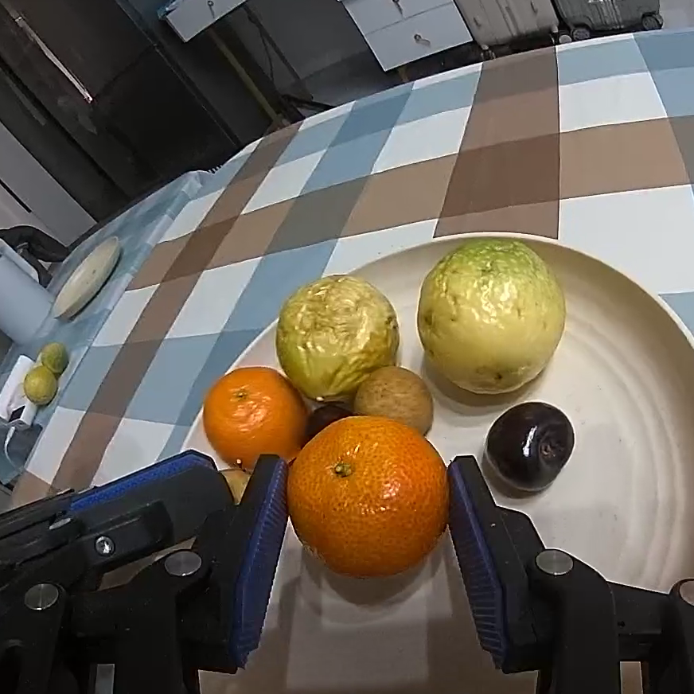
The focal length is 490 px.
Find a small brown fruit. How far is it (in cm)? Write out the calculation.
Pixel: (393, 391)
Endpoints: (360, 385), (432, 407)
Size in the image = sqrt((432 - 360)**2 + (407 - 385)**2) = 75 px
Physical size ~ 2.5 cm
Distance = focal length * physical size / size in the image = 490 * 2.5 / 75 = 16.3 cm
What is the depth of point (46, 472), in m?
0.319
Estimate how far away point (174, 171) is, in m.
2.291
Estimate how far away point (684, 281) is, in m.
0.156
